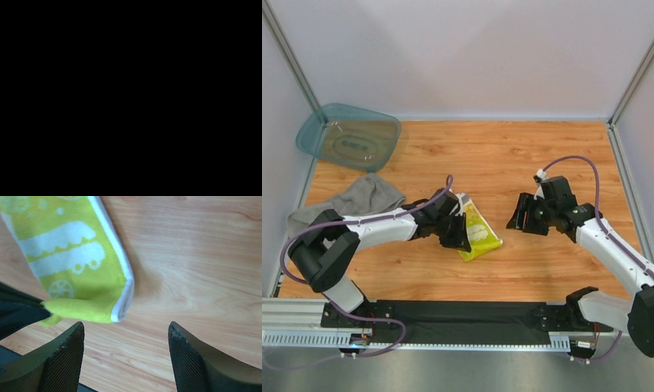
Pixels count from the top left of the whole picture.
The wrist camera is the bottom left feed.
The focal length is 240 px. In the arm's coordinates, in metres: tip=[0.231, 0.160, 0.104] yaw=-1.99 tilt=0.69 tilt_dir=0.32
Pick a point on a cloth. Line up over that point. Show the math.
Cloth: at (101, 305)
Spot straight below the gripper: (175, 284)
Error right in the picture ≈ -0.057 m
Error up in the picture ≈ -0.019 m
Picture right, in the arm's axes = (cos(yaw), sin(yaw)) = (cos(-1.99), sin(-1.99)) = (-0.407, -0.913)
Picture up, in the arm's axes = (-sin(yaw), cos(yaw)) = (0.913, -0.407)
Move = error right · picture right + error up · picture up = -0.057 · (-0.407, -0.913) + (-0.019) · (0.913, -0.407) = (0.006, 0.060) m
New position = tip + move = (0.231, 0.160) + (0.006, 0.060) = (0.237, 0.220) m
Length of the move = √(0.006² + 0.060²) = 0.060 m
Already lined up (within 0.02 m)? 0.060 ≥ 0.02, so no
